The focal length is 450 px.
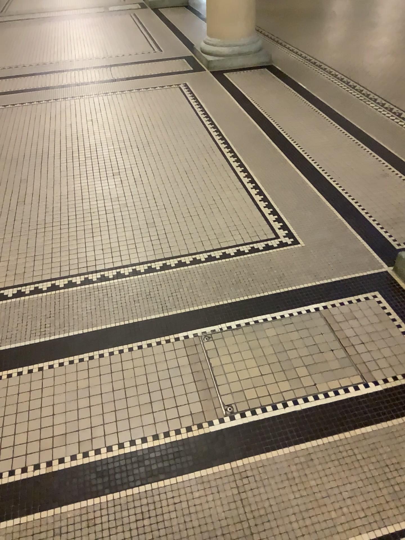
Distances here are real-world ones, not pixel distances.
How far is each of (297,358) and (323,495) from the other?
0.53 meters

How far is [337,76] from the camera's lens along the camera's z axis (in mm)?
4660

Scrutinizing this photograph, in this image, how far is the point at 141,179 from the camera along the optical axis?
3.03m

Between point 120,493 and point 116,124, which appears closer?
point 120,493

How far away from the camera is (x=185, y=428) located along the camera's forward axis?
5.13ft

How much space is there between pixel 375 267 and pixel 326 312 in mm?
408

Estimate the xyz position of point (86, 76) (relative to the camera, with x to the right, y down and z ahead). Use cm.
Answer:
(-126, -206, 489)

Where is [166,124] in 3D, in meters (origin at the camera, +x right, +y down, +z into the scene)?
(-0.30, -1.19, 3.80)

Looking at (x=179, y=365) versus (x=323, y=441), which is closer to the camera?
(x=323, y=441)

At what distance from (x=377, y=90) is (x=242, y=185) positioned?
87.5 inches

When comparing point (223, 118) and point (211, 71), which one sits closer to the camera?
point (223, 118)

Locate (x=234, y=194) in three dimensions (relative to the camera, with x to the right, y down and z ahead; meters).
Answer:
(0.21, -0.44, 2.83)

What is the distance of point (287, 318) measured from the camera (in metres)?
1.96

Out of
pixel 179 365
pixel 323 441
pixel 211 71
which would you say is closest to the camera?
pixel 323 441

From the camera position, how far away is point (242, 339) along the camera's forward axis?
1879mm

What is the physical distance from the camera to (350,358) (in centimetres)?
177

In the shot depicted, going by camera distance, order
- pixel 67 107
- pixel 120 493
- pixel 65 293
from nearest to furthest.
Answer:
pixel 120 493 < pixel 65 293 < pixel 67 107

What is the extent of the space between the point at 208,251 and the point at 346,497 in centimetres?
135

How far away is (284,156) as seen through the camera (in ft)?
10.5

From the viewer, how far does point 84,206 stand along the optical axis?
279cm

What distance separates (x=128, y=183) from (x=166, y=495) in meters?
2.09

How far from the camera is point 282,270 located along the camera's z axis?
2.22m

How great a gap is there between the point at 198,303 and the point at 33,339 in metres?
0.74
